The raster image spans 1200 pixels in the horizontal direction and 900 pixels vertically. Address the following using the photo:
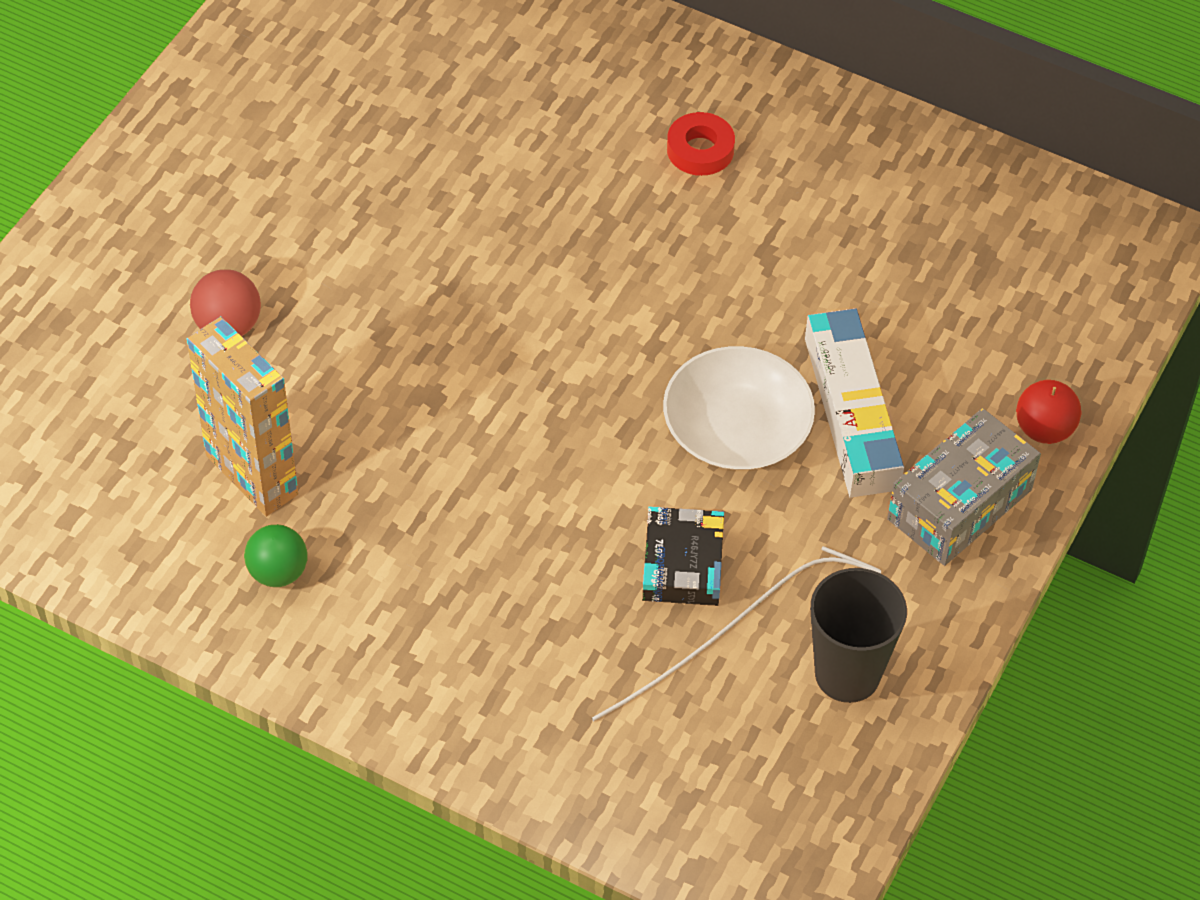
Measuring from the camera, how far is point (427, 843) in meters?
3.206

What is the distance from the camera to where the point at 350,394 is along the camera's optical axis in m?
2.744

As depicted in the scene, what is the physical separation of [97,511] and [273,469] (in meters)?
0.178

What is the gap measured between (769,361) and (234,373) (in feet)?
1.723

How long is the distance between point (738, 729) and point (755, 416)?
0.336 metres

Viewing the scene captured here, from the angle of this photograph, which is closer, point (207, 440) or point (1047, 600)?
point (207, 440)

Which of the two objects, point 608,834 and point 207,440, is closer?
point 608,834

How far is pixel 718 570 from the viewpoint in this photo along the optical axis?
260.3cm

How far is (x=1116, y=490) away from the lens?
3.298m

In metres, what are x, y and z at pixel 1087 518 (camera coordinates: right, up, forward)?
(0.566, -0.080, 3.365)

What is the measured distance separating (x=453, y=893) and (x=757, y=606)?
0.720 m

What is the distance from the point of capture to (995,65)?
287.7cm

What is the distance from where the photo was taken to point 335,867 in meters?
3.187

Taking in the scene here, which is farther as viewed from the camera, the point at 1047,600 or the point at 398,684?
the point at 1047,600

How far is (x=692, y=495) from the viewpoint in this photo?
2.685 m

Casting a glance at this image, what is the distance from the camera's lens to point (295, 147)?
291.9cm

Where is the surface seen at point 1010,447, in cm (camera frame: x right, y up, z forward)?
(37.5, 0.2, 264.7)
